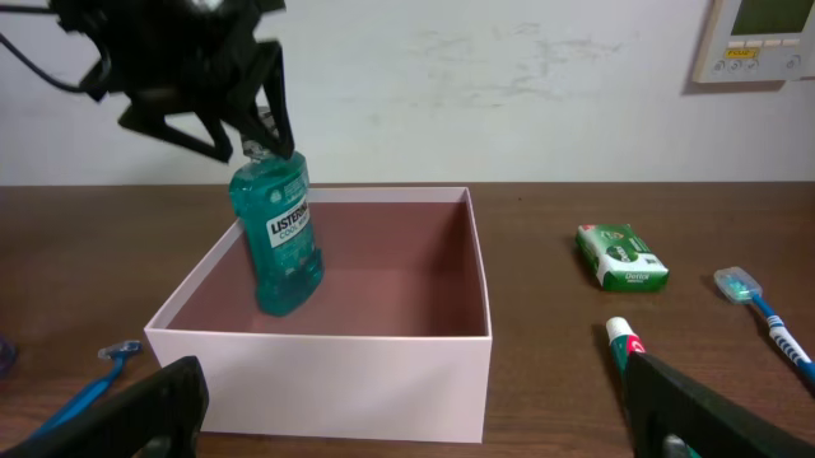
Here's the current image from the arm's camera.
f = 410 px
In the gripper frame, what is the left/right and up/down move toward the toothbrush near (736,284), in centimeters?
30.0 cm to the right / 12.9 cm down.

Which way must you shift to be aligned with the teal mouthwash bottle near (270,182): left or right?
Left.

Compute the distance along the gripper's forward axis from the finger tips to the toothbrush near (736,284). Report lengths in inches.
9.7 in.

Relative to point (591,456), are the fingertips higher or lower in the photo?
Higher.

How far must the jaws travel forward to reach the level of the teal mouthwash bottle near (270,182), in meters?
0.227 m.

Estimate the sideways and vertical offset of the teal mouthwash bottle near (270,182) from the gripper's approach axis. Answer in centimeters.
10.3 cm to the left / 2.8 cm down.

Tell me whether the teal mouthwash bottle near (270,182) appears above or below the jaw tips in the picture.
Above.

